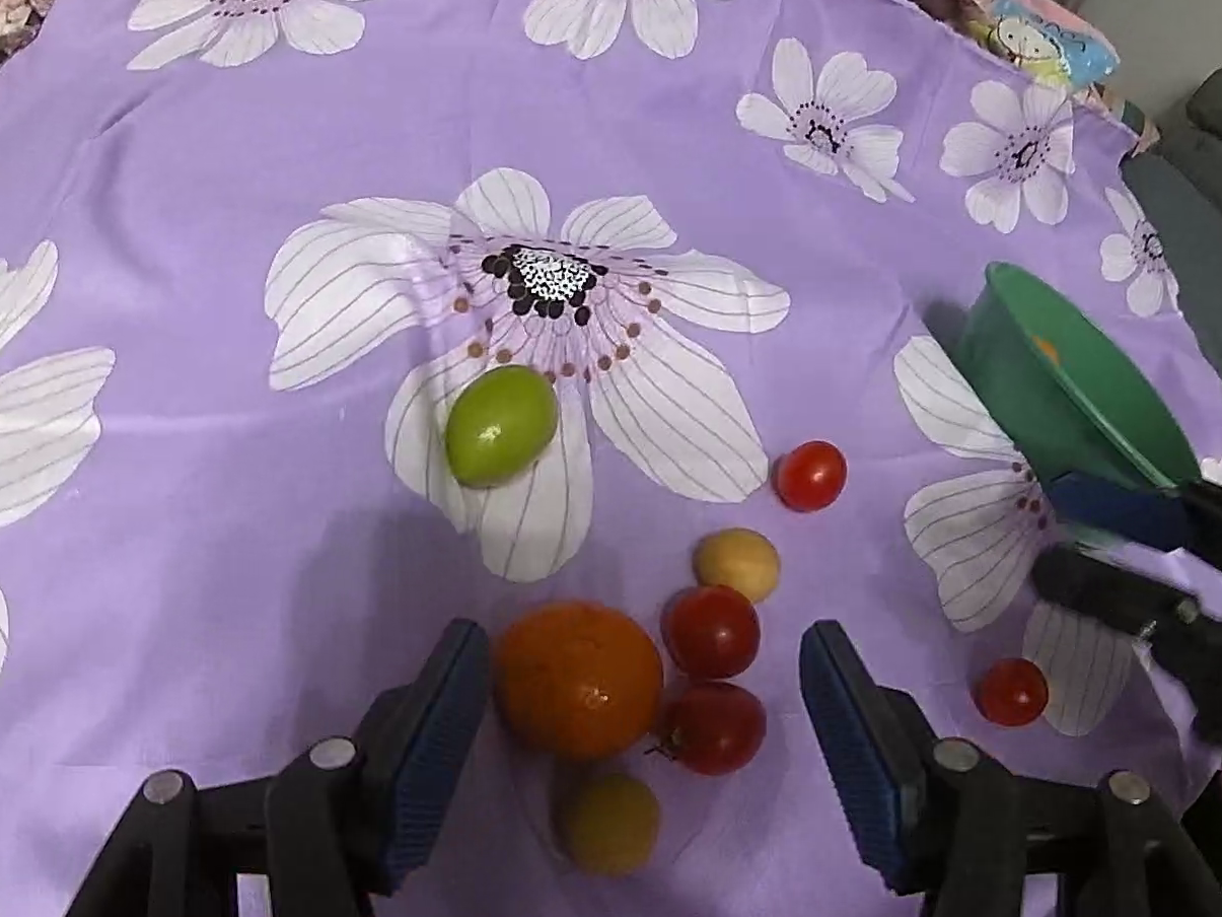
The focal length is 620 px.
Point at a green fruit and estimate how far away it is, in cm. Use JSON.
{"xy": [503, 418], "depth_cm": 18.6}
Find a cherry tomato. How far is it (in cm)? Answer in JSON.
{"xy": [807, 477], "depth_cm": 23.4}
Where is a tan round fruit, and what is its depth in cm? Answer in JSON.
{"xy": [740, 560], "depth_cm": 19.6}
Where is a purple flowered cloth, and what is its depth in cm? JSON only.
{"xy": [362, 120], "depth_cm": 30.9}
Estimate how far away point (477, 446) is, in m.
0.182
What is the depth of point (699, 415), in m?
0.259
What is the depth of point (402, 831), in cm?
6.3
